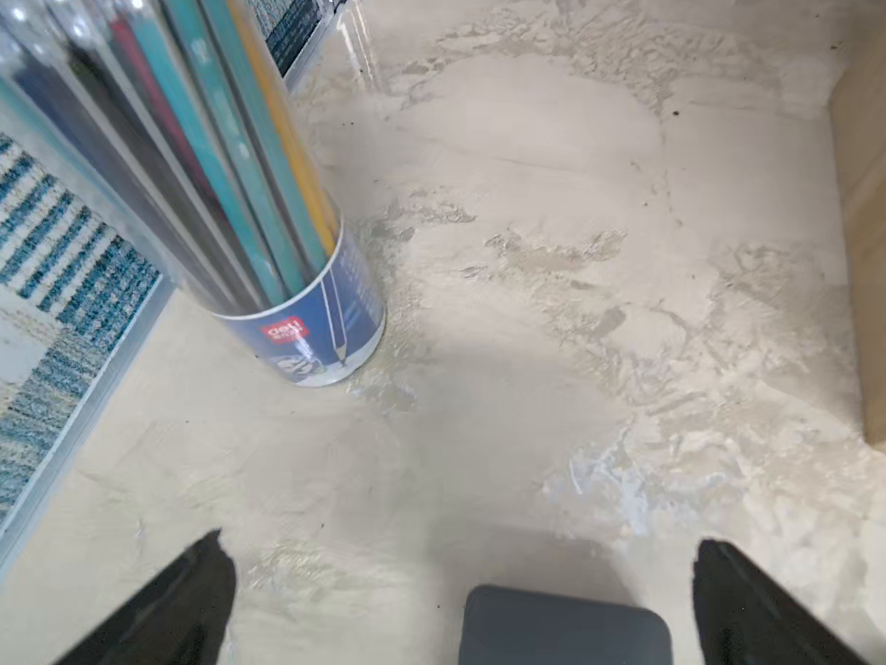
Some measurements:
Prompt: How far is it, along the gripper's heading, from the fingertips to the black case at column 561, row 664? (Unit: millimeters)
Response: Counting only the direction the gripper points, the black case at column 561, row 664 is ahead of the jaw tips by 30 mm.

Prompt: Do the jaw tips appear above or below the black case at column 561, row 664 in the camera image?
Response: In the camera image, the jaw tips are above the black case at column 561, row 664.

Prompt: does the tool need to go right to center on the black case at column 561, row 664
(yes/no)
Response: Yes.

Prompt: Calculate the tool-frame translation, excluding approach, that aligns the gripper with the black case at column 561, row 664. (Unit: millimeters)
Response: The sideways and vertical offset from the gripper's axis to the black case at column 561, row 664 is 32 mm to the right and 92 mm down.

